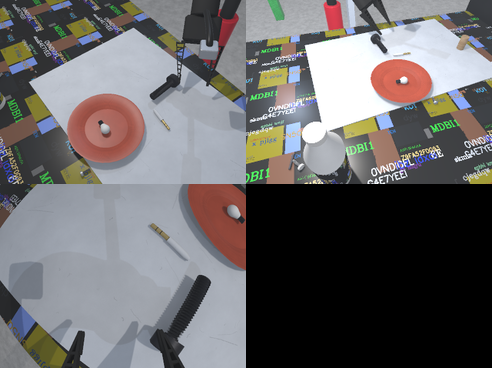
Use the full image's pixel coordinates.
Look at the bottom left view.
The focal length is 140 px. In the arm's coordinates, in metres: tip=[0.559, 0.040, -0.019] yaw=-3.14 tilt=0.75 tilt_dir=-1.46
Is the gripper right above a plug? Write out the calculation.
Plug: pixel (172, 242)
Going straight down, the gripper lands at: (121, 325)
Offset right in the image ≈ 0.066 m
Offset up in the image ≈ 0.103 m
Image right, in the arm's axes = (cos(yaw), sin(yaw)) = (cos(-3.14), sin(-3.14)) = (-1.000, -0.002)
Image up, in the arm's axes = (-sin(yaw), cos(yaw)) = (0.002, -1.000)
Move = offset right × image right + offset up × image up = 0.066 × (-1.000, -0.002) + 0.103 × (0.002, -1.000) = (-0.066, -0.103) m
New position = tip + move = (0.559, 0.040) + (-0.066, -0.103) = (0.493, -0.063) m
Distance to move = √((-0.066)² + (-0.103)²) = 0.122 m
Lined up (within 0.02 m)? 0.122 ≥ 0.02, so no
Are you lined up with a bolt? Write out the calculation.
Bolt: pixel (185, 313)
Going straight down, the gripper lands at: (121, 325)
Offset right in the image ≈ 0.069 m
Offset up in the image ≈ 0.015 m
Image right, in the arm's axes = (cos(yaw), sin(yaw)) = (cos(-3.14), sin(-3.14)) = (-1.000, -0.002)
Image up, in the arm's axes = (-sin(yaw), cos(yaw)) = (0.002, -1.000)
Move = offset right × image right + offset up × image up = 0.069 × (-1.000, -0.002) + 0.015 × (0.002, -1.000) = (-0.069, -0.015) m
New position = tip + move = (0.559, 0.040) + (-0.069, -0.015) = (0.490, 0.025) m
Distance to move = √((-0.069)² + (-0.015)²) = 0.071 m
Lined up (within 0.02 m)? 0.071 ≥ 0.02, so no
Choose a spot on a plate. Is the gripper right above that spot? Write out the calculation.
Plate: pixel (227, 227)
Going straight down, the gripper lands at: (121, 325)
Offset right in the image ≈ 0.177 m
Offset up in the image ≈ 0.143 m
Image right, in the arm's axes = (cos(yaw), sin(yaw)) = (cos(-3.14), sin(-3.14)) = (-1.000, -0.002)
Image up, in the arm's axes = (-sin(yaw), cos(yaw)) = (0.002, -1.000)
Move = offset right × image right + offset up × image up = 0.177 × (-1.000, -0.002) + 0.143 × (0.002, -1.000) = (-0.177, -0.143) m
New position = tip + move = (0.559, 0.040) + (-0.177, -0.143) = (0.382, -0.103) m
Distance to move = √((-0.177)² + (-0.143)²) = 0.228 m
Lined up (within 0.02 m)? 0.228 ≥ 0.02, so no
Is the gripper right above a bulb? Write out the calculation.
Bulb: pixel (235, 213)
Going straight down, the gripper lands at: (121, 325)
Offset right in the image ≈ 0.193 m
Offset up in the image ≈ 0.166 m
Image right, in the arm's axes = (cos(yaw), sin(yaw)) = (cos(-3.14), sin(-3.14)) = (-1.000, -0.002)
Image up, in the arm's axes = (-sin(yaw), cos(yaw)) = (0.002, -1.000)
Move = offset right × image right + offset up × image up = 0.193 × (-1.000, -0.002) + 0.166 × (0.002, -1.000) = (-0.193, -0.166) m
New position = tip + move = (0.559, 0.040) + (-0.193, -0.166) = (0.366, -0.126) m
Distance to move = √((-0.193)² + (-0.166)²) = 0.255 m
Lined up (within 0.02 m)? 0.255 ≥ 0.02, so no
